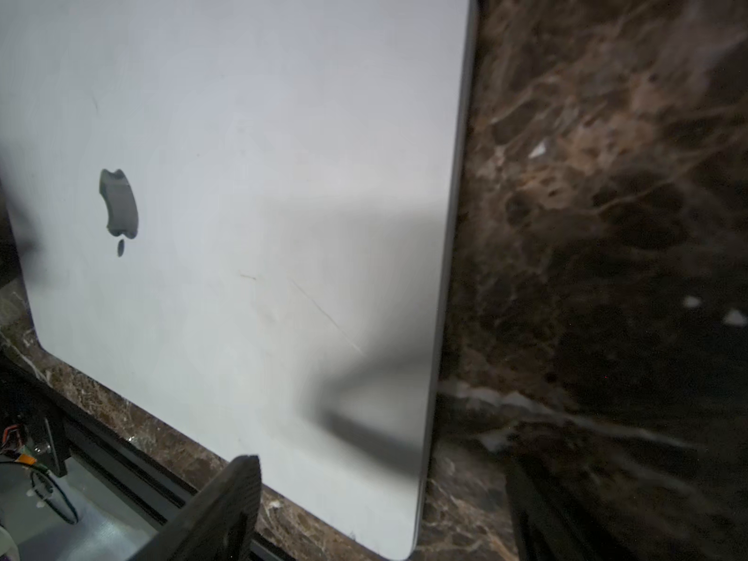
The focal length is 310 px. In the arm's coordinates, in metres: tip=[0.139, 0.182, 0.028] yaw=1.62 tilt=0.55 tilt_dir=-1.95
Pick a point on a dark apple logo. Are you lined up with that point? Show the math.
Dark apple logo: at (117, 193)
Where the gripper would land: (403, 436)
Gap right in the image ~ -0.140 m
Gap up in the image ~ 0.077 m
Image right, in the arm's axes = (cos(yaw), sin(yaw)) = (cos(1.62), sin(1.62)) = (-0.049, 0.999)
Image up, in the arm's axes = (-sin(yaw), cos(yaw)) = (-0.999, -0.049)
Move = gap right * image right + gap up * image up = -0.140 * (-0.049, 0.999) + 0.077 * (-0.999, -0.049) = (-0.070, -0.144) m
Target = tip + move = (0.139, 0.182) + (-0.070, -0.144) = (0.069, 0.038) m
Length of the move = sqrt((-0.070)**2 + (-0.144)**2) = 0.160 m
Lined up (within 0.02 m)? 0.160 >= 0.02, so no
